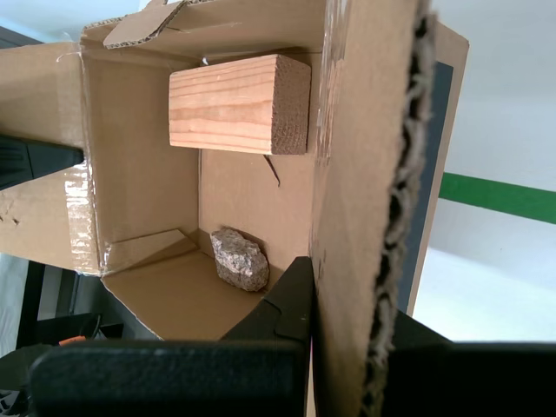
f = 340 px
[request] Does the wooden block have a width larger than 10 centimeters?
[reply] No
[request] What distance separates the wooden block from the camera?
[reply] 21.8 centimeters
